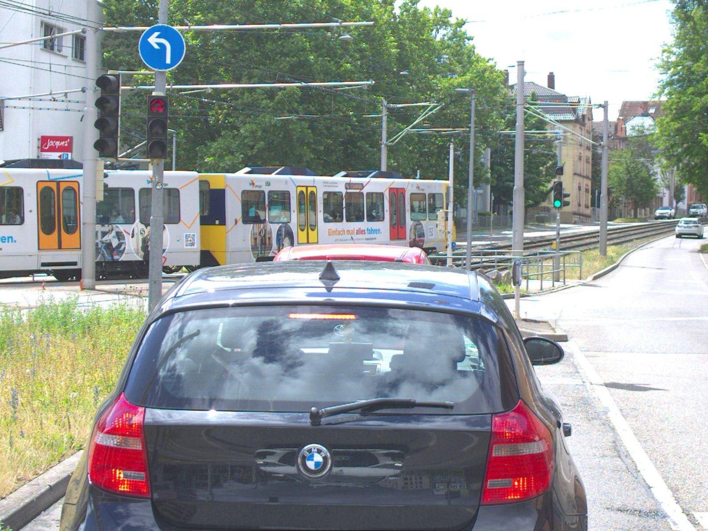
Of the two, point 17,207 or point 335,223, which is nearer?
point 17,207

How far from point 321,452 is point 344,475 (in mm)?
96

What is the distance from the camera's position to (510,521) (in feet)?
14.7

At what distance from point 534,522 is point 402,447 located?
49 centimetres

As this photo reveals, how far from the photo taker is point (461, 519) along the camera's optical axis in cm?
440

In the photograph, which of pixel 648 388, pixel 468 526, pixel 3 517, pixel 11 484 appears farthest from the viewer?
pixel 648 388

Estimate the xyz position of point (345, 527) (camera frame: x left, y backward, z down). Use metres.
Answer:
(0.02, -4.40, 0.76)

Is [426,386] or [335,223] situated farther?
[335,223]

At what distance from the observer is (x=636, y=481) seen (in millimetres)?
9814

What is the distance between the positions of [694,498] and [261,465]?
17.3ft

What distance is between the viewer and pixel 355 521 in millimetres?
4347

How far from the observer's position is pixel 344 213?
183 feet

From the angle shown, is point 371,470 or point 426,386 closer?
point 371,470

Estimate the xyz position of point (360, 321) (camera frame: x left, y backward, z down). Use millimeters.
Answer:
(-21, -4611, 169)

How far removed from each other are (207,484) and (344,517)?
411 millimetres

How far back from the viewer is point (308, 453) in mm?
4391

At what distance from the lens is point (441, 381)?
4.96 metres

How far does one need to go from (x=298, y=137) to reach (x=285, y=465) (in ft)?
222

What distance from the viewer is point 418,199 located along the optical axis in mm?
61523

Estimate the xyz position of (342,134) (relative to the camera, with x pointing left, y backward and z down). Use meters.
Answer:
(0.59, -75.92, -6.50)

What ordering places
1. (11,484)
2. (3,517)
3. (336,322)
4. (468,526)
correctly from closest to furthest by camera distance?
(468,526), (336,322), (3,517), (11,484)

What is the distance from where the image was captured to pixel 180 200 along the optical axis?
165 feet

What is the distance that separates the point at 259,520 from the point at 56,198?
41.9 metres
